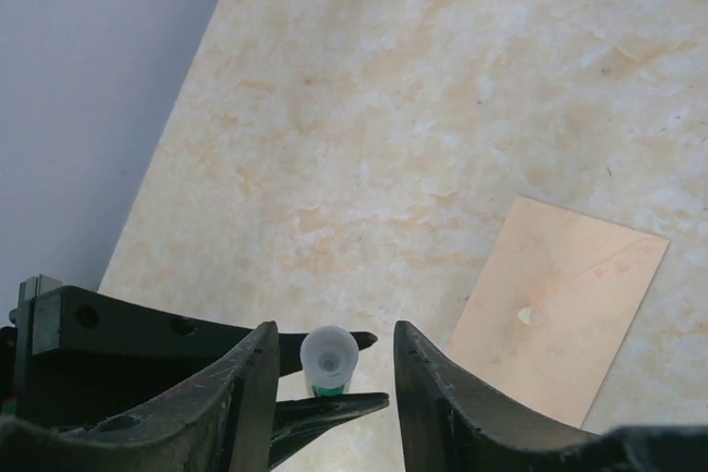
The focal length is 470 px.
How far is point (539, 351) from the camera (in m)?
0.349
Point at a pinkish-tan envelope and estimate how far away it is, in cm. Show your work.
Location: (571, 264)
Opposite edges: (484, 269), (623, 336)
Size in the image = √((623 - 484)² + (336 - 269)²) = 154 px
Physical size ≈ 11.0 cm
Depth = focal length × physical size / size in the image = 470 × 11.0 / 154 = 33.6 cm
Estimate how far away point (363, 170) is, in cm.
47.4
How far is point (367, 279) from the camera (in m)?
0.444
